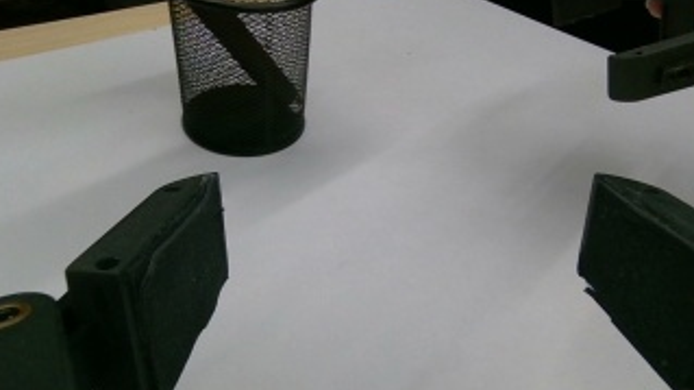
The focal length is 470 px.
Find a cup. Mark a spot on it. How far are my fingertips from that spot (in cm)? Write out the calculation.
Where the fingertips would meet: pixel (415, 208), depth: about 11.2 cm
Cup: pixel (240, 22), depth: about 24.6 cm
Ahead = object depth - fingertip depth = 24.6 - 11.2 = 13.4 cm
Right of the fingertips: about -8.0 cm
Down from the fingertips: about -9.5 cm
Distance = sqrt(ahead^2 + right^2 + down^2) = sqrt(13.4^2 + (-8.0)^2 + (-9.5)^2) = 18.3 cm
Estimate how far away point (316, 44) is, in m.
0.443
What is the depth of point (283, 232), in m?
0.261
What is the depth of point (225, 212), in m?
0.266
